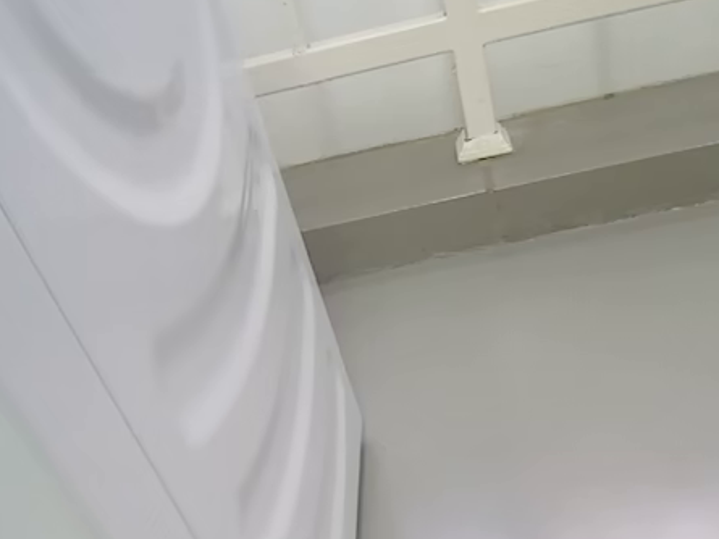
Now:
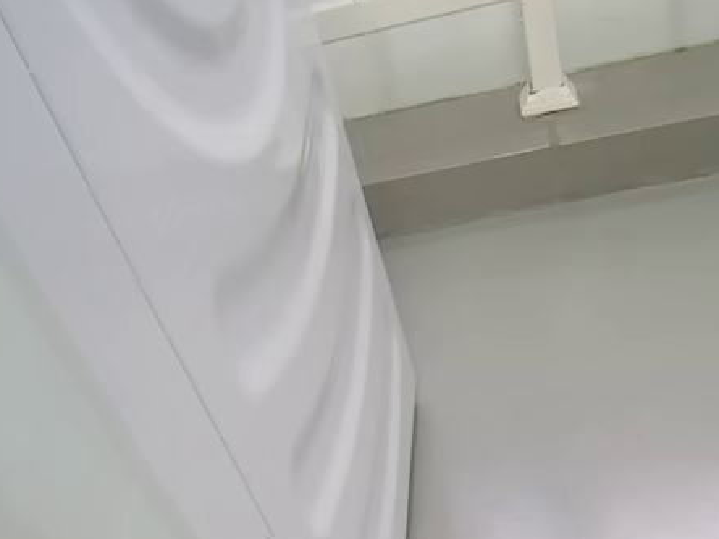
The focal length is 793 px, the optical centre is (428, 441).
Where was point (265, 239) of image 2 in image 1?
[205, 294]
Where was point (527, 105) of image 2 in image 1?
[463, 151]
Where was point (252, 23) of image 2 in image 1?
[189, 91]
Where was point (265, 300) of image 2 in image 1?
[206, 352]
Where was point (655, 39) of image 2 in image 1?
[586, 86]
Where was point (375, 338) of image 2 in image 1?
[319, 380]
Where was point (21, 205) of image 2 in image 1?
out of view
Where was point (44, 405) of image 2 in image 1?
out of view
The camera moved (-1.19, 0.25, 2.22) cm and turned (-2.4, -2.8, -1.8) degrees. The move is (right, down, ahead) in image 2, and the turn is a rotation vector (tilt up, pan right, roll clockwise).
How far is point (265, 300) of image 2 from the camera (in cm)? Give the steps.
Same point in image 1: (206, 352)
Lens distortion: small
Without the rotation = (206, 352) rotated by (2.4, 2.8, 1.8) degrees = (250, 313)
Shift in x = 250 − 265 = -15 px
Pixels from centre = 250 − 428 = -178 px
Depth = (focal length × move right − pixels from centre × move ahead) ÷ shift = (793 × (-1.19) − (-178) × 2.22) ÷ (-15) = (-943.67 − (-395.16)) ÷ (-15) = -548.51 ÷ (-15) = 36.6 cm
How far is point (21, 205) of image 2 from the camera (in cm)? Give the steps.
Same point in image 1: out of view, so can't triangulate
Depth by eye ≈ 20.0 cm
